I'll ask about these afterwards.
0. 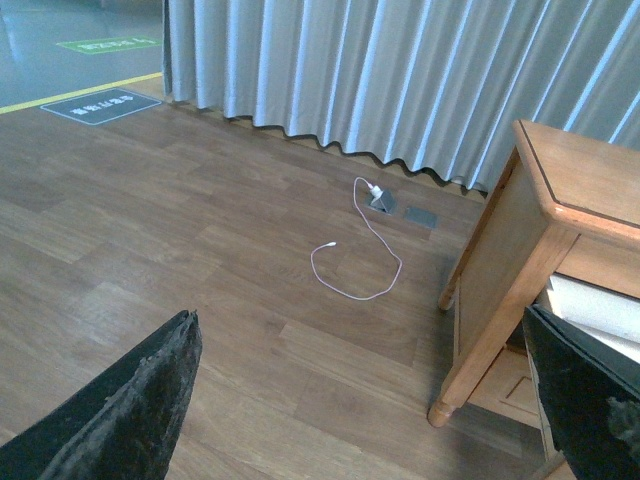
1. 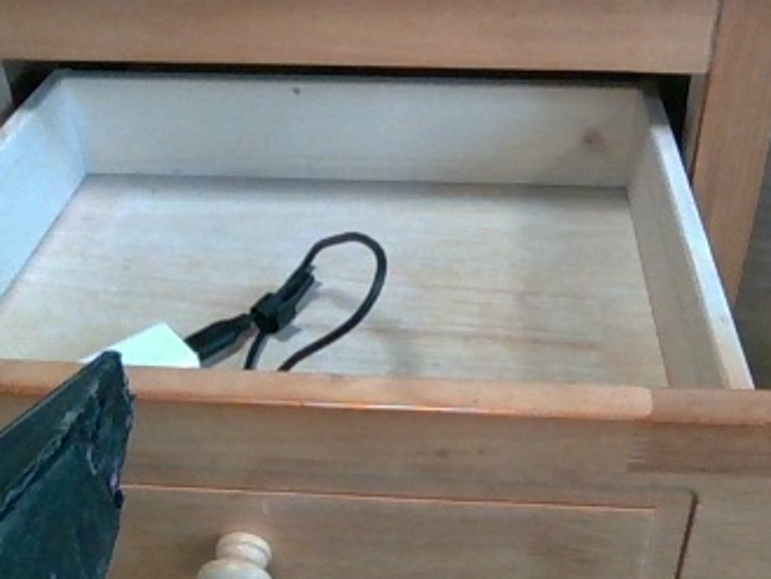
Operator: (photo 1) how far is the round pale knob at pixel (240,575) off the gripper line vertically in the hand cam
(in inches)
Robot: 7.5 down
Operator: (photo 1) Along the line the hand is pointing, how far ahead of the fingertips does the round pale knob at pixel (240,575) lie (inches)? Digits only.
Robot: 4.5
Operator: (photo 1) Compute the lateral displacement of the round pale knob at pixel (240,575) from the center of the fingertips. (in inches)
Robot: 2.6 to the left
